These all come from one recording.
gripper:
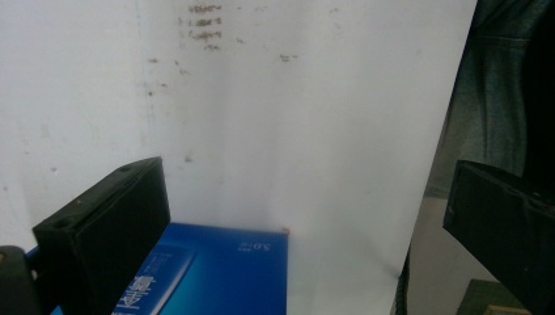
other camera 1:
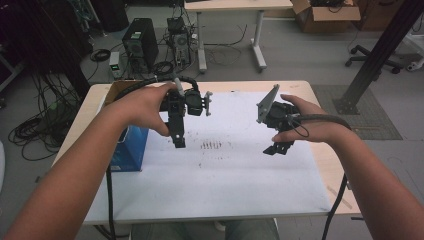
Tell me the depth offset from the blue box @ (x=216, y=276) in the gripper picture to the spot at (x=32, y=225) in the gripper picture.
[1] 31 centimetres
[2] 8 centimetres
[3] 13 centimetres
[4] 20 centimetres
2
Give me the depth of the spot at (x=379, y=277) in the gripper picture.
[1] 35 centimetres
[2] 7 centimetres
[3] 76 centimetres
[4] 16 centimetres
1
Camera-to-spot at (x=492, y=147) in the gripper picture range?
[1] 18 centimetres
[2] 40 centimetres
2
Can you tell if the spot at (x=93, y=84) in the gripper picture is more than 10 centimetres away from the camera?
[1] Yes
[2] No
1
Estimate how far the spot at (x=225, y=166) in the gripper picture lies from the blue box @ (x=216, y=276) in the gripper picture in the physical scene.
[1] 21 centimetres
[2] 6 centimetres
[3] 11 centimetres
3
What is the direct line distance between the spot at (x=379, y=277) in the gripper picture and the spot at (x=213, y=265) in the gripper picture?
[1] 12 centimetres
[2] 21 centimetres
2
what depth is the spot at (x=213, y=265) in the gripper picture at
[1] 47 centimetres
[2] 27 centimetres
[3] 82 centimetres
2
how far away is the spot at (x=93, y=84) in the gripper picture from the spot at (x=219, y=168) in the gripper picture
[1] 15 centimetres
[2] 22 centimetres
1
